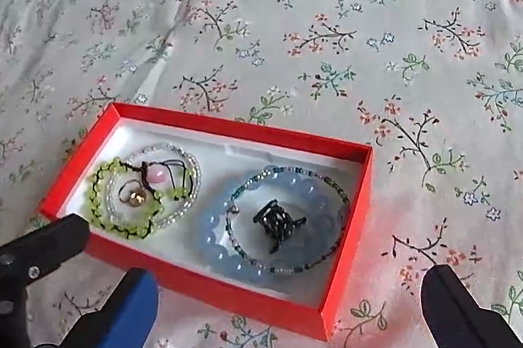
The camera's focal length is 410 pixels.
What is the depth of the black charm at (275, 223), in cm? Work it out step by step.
Actual span ≈ 2.0 cm
Edges: (261, 209), (289, 237)
Span in the image = √((289 - 261)² + (237 - 209)²) = 40 px
Depth = focal length × actual span / span in the image = 410 × 2.0 / 40 = 20.5 cm
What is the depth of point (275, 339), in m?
0.207
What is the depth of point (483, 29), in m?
0.309
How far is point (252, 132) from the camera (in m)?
0.231
